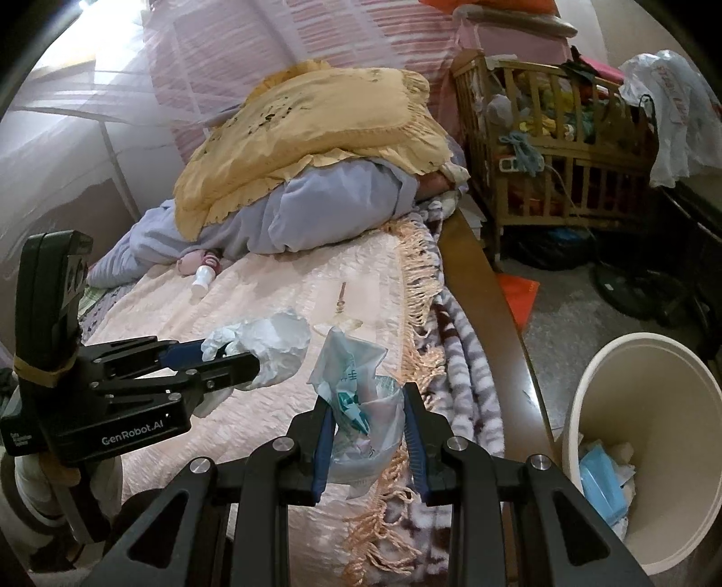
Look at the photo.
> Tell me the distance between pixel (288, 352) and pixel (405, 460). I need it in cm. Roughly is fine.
12 cm
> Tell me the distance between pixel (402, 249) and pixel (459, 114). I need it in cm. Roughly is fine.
122 cm
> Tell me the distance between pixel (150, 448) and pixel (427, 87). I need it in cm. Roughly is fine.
91 cm
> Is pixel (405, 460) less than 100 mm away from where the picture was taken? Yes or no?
no
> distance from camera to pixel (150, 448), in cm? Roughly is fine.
26 cm
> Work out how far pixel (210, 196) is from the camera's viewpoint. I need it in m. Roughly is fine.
0.53 m
